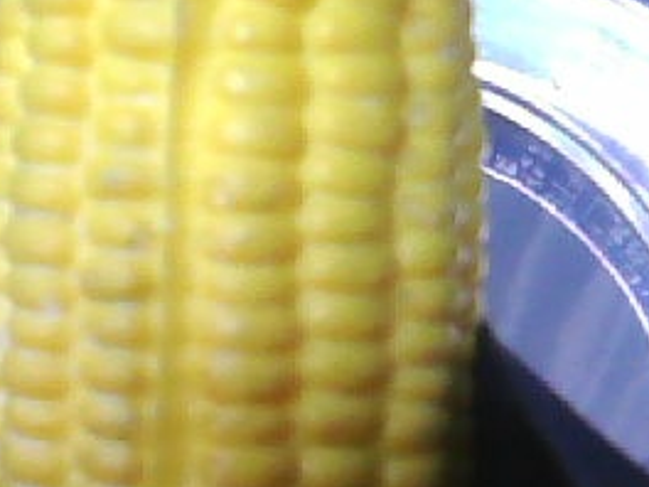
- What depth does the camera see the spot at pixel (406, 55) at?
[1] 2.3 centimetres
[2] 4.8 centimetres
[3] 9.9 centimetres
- 3
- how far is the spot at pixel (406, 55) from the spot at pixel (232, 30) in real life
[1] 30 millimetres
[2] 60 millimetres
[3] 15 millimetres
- 3
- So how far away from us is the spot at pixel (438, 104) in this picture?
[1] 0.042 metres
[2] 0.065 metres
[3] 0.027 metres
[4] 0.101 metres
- 4
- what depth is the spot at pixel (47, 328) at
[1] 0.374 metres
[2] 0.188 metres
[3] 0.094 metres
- 3
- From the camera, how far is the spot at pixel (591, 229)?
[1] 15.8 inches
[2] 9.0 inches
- 2
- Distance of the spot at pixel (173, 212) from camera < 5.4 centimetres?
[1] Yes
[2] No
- 2
